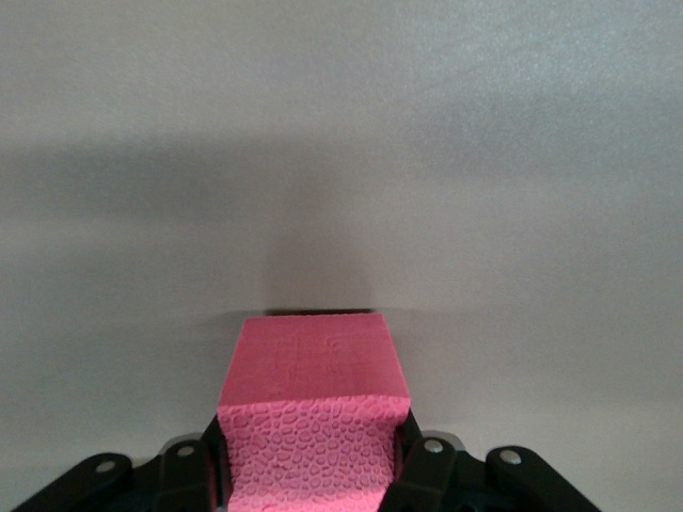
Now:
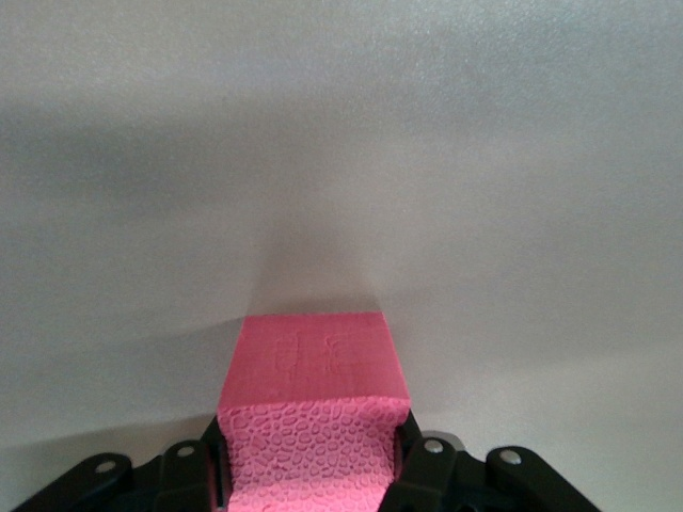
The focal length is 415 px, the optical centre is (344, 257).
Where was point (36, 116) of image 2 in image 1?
[147, 191]
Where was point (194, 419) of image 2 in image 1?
hidden
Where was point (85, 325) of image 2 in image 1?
[156, 363]
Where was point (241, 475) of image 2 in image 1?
moved
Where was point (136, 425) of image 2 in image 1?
hidden
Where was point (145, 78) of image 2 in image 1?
[238, 167]
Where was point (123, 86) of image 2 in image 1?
[219, 172]
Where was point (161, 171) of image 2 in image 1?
[240, 240]
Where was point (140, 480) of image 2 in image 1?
on the gripper
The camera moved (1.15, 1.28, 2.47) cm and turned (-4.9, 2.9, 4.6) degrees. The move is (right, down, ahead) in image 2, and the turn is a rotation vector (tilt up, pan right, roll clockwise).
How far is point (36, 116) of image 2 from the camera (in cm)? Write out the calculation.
Same point in image 1: (147, 191)
Lens distortion: small
With the camera's turn undone = (147, 191) rotated by (4.9, -2.9, -4.6) degrees = (111, 169)
Parallax in x = 111 − 36 = 75 px
Pixels from centre = 111 − 344 = -233 px
Depth = (focal length × move right − pixels from centre × move ahead) / parallax = (415 × 1.15 − (-233) × 2.47) / 75 = (477.25 − (-575.51)) / 75 = 1052.76 / 75 = 14.0 cm
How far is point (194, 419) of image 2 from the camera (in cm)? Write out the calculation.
Same point in image 1: hidden, so can't triangulate
Depth by eye ≈ 19.3 cm
